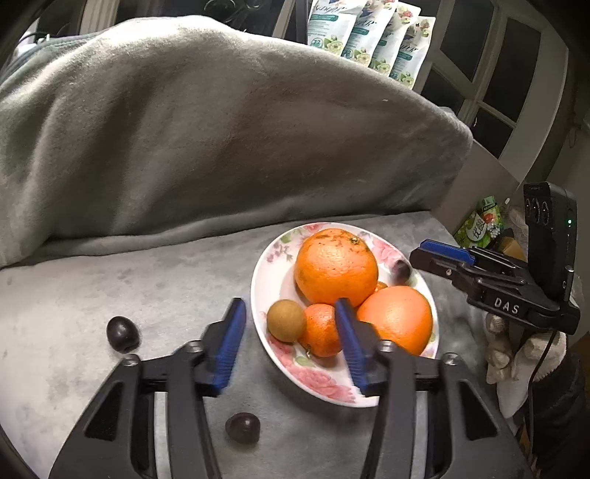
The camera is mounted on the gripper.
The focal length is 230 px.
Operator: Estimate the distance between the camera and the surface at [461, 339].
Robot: 19.7 cm
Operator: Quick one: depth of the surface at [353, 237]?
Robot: 18.7 cm
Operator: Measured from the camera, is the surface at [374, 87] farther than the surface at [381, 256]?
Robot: no
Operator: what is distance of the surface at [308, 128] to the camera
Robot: 18.7 cm
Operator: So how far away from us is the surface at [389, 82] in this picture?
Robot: 18.0 cm
